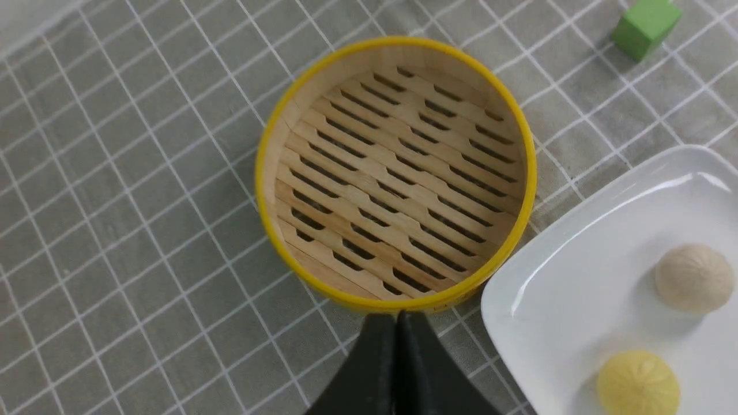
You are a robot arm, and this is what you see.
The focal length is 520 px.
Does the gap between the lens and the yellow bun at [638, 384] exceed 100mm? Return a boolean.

true

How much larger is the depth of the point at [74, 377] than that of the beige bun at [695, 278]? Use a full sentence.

In this image, the point at [74, 377] is behind the beige bun at [695, 278] by roughly 87mm.

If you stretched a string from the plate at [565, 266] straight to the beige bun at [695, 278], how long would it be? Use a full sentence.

Measured in 3D, the distance from the plate at [565, 266] to the beige bun at [695, 278] is 89mm.

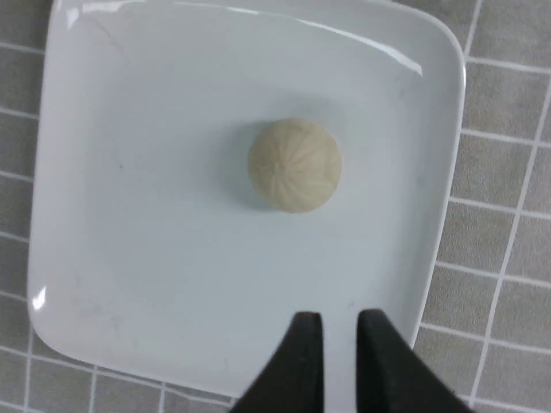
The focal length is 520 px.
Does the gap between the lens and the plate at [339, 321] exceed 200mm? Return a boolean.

true

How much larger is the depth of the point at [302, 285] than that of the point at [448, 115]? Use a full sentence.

In this image, the point at [302, 285] is behind the point at [448, 115] by roughly 46mm.

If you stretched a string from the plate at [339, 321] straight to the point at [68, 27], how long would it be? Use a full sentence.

Measured in 3D, the distance from the plate at [339, 321] to the point at [68, 27] is 240mm.

